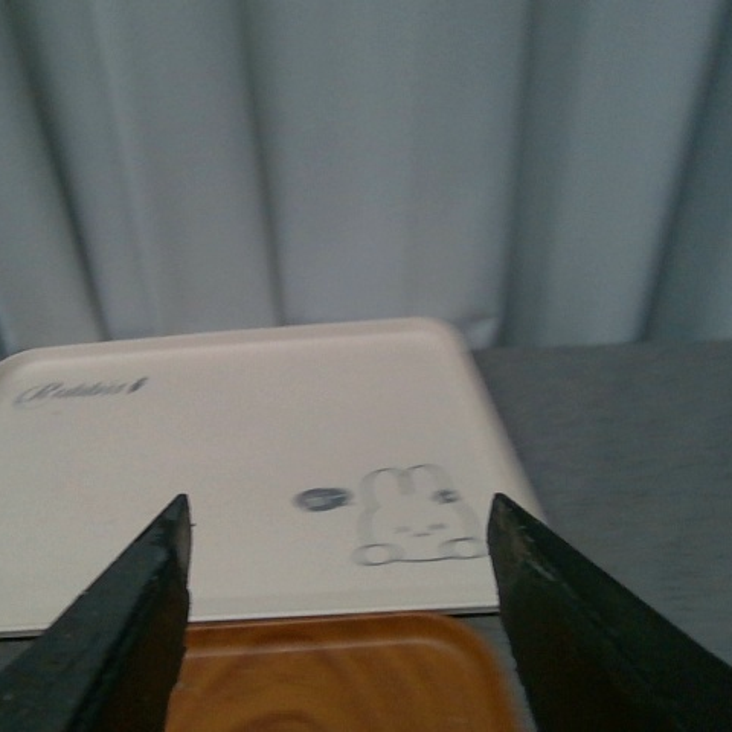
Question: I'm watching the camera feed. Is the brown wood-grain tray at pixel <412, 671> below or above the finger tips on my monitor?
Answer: below

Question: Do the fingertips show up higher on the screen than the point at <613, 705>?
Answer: yes

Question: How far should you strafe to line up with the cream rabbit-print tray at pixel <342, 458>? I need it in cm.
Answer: 3.2 cm to the right

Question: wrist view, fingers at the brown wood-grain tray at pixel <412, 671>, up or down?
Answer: down

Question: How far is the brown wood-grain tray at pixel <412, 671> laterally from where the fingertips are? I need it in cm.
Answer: 5.1 cm to the right

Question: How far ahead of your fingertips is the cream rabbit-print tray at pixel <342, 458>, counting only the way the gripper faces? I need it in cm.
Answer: about 24.0 cm

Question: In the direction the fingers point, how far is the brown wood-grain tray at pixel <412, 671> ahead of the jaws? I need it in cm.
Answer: about 9.2 cm

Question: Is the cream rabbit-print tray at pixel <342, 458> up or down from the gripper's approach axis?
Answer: down

